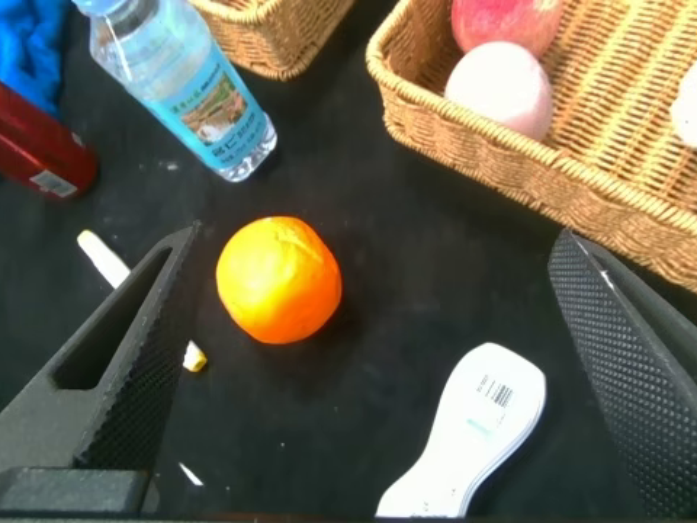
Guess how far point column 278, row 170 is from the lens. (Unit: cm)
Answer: About 35.8cm.
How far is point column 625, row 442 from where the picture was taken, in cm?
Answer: Roughly 8.9cm.
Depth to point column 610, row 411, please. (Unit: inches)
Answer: The depth is 3.7in.
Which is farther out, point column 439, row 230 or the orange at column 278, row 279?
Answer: Point column 439, row 230 is the more distant one.
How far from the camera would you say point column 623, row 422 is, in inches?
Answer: That's 3.5in.
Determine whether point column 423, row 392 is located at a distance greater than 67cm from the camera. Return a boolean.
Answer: false
